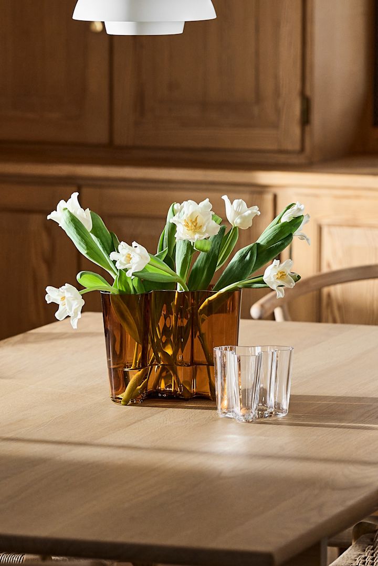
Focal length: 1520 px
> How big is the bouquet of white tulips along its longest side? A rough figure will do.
about 0.4 metres
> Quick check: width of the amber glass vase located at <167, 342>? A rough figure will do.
about 0.2 metres
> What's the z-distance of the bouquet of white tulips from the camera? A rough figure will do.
about 2.2 metres
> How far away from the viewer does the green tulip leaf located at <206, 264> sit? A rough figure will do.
about 2.2 metres
